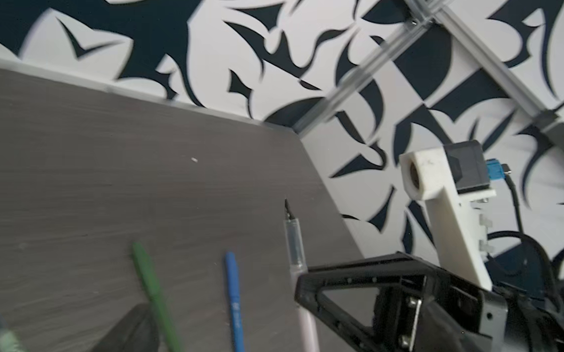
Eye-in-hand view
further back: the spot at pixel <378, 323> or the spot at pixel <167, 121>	the spot at pixel <167, 121>
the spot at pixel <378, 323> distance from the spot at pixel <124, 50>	48 centimetres
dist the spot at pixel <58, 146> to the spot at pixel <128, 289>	18 centimetres
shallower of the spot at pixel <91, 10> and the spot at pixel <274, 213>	the spot at pixel <91, 10>
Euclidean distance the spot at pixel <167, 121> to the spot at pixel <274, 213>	24 centimetres
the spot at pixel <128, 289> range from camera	37 centimetres
